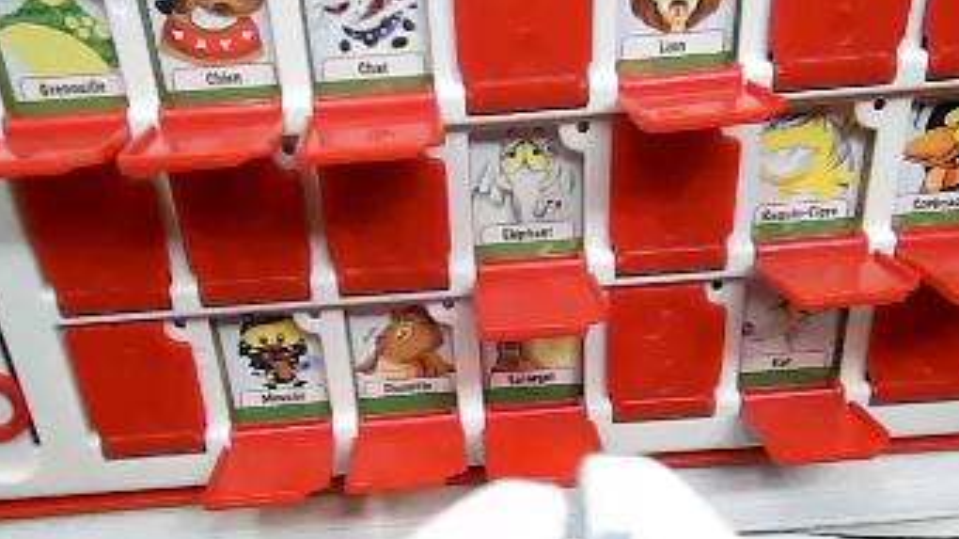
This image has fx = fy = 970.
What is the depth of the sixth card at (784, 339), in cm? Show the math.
Physical span ≈ 2.5 cm
Opposite edges: (742, 334), (838, 346)
Span in the image = √((838 − 742)² + (346 − 334)²) = 97 px
Depth = focal length × physical span ÷ span in the image = 970 × 2.5 ÷ 97 = 25.0 cm
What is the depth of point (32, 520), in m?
0.258
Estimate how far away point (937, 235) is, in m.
0.227
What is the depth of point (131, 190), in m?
0.213
